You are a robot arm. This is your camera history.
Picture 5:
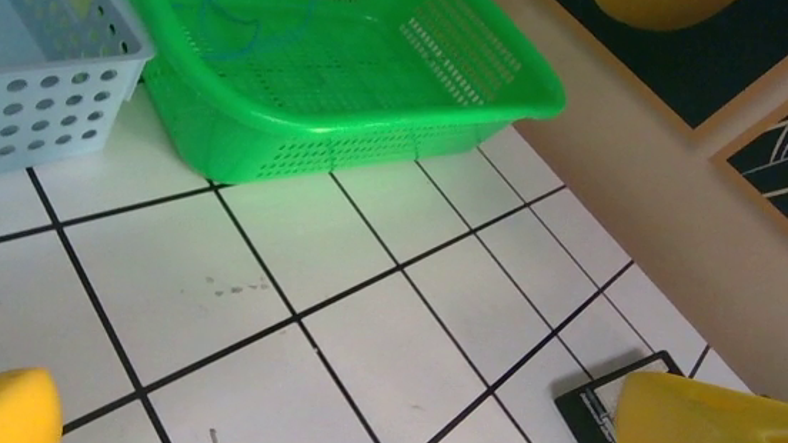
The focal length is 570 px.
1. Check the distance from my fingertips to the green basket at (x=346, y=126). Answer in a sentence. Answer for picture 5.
The Euclidean distance from the gripper fingertips to the green basket at (x=346, y=126) is 8.8 in.
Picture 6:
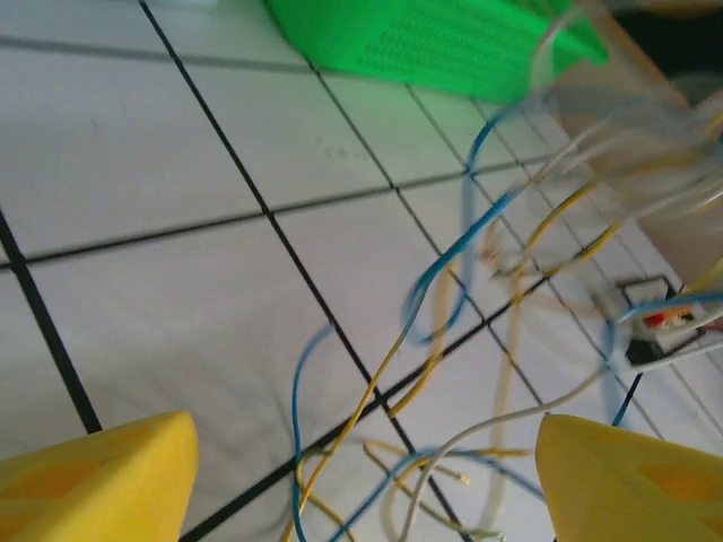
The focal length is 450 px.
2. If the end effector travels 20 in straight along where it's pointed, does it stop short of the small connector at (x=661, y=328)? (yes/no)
No
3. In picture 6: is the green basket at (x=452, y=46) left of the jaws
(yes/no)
No
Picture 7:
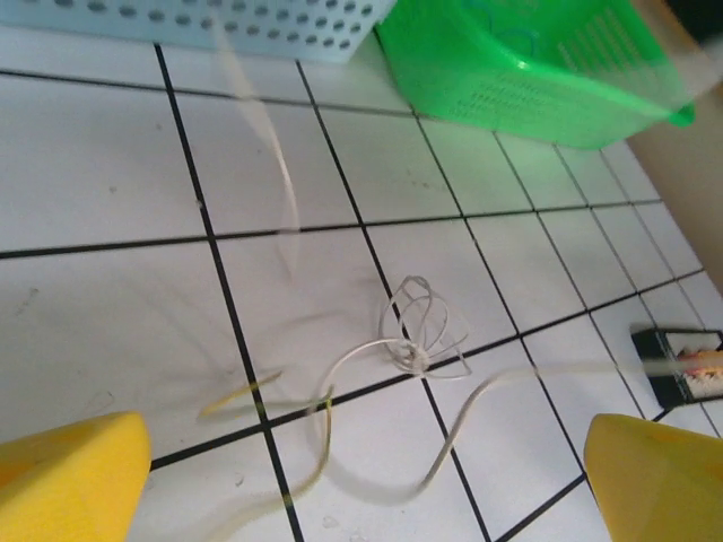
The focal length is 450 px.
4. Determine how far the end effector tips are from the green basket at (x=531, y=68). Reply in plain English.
Distance from the fingertips to the green basket at (x=531, y=68): 11.6 in.
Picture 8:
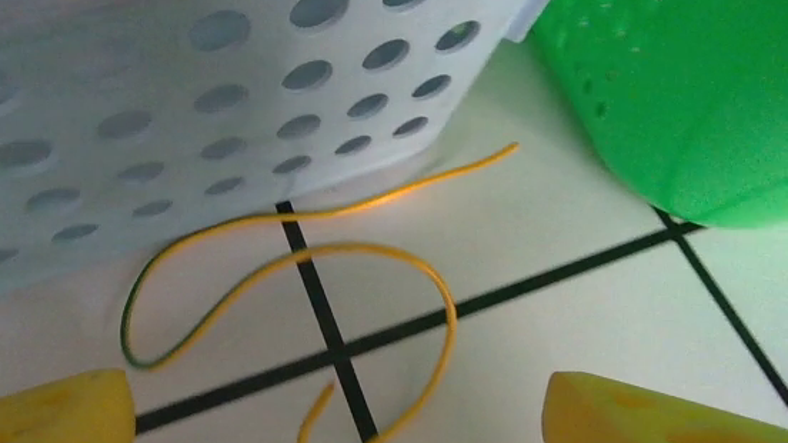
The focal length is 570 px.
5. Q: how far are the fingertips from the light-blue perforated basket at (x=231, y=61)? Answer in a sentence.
The gap between the jaw tips and the light-blue perforated basket at (x=231, y=61) is about 2.2 in.
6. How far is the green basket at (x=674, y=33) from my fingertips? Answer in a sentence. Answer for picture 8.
The straight-line distance between the gripper tips and the green basket at (x=674, y=33) is 3.9 in.
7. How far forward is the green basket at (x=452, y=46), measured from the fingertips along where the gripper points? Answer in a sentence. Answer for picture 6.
The axial distance from the jaws to the green basket at (x=452, y=46) is 11.5 in.
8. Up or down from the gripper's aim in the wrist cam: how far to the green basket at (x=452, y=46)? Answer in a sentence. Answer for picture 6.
In the wrist view, the vertical jog that puts the tool tip in line with the green basket at (x=452, y=46) is 3.0 in up.
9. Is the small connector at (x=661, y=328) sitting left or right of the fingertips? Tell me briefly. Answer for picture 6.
The small connector at (x=661, y=328) lies to the gripper's right.
